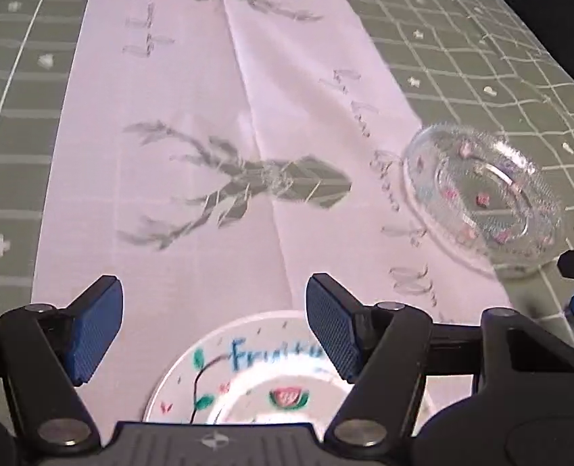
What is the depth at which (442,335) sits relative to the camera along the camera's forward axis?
99 mm

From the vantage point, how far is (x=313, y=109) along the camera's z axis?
0.39m

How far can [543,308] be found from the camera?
1.057 ft

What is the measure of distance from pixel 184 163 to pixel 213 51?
0.470 feet

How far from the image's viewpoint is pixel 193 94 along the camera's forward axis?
37.2 centimetres

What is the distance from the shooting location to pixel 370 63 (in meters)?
0.46

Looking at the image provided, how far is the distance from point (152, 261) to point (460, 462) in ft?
0.78

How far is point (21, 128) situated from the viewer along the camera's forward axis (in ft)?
1.01

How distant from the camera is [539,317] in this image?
0.32 meters

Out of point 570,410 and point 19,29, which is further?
point 19,29

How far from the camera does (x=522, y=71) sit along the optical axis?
21.28 inches

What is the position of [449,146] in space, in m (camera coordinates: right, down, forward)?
(0.139, -0.069, 0.407)

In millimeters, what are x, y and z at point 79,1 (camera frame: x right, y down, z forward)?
(-200, -225, 427)

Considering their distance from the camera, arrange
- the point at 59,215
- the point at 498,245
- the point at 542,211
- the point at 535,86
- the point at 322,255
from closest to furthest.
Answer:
the point at 59,215 → the point at 322,255 → the point at 498,245 → the point at 542,211 → the point at 535,86

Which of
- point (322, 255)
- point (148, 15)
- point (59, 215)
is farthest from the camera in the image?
point (148, 15)

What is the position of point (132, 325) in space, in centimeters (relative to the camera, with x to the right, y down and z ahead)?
(-7.8, 4.9, 24.7)

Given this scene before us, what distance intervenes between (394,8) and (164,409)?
526 mm

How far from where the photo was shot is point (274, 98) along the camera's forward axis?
1.280 ft

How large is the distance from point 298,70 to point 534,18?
1.545 ft

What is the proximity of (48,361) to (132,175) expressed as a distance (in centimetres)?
24.5

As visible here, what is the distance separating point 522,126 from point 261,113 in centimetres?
27.4

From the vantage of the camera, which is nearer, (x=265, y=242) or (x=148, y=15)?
(x=265, y=242)

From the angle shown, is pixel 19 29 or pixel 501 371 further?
pixel 19 29
